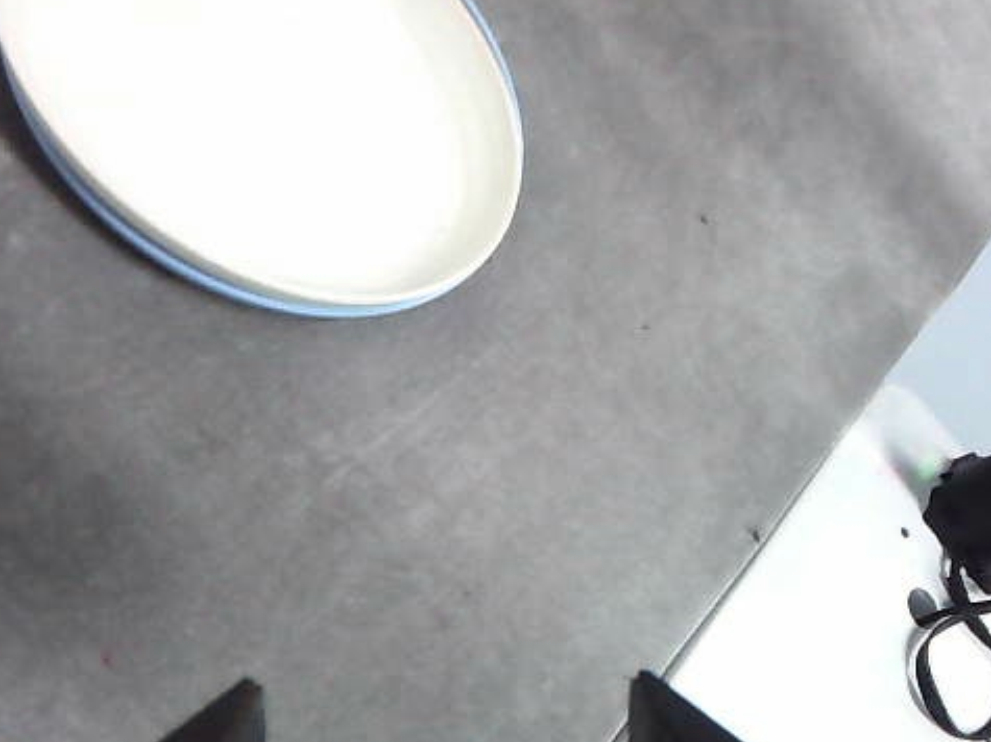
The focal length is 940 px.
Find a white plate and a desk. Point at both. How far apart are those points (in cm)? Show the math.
White plate: pixel (270, 121), depth ≈ 36.9 cm
Desk: pixel (395, 499), depth ≈ 35.1 cm
Difference in the image plane ≈ 15.5 cm
Depth difference = 36.9 − 35.1 = 1.8 cm
Distance = √(difference in the image plane² + depth difference²) = √(15.5² + 1.8²) = 15.6 cm
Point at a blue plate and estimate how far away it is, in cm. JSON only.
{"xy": [165, 259], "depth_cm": 32.2}
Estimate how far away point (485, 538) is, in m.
0.364
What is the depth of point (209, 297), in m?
0.340
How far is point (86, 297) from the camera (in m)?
0.319
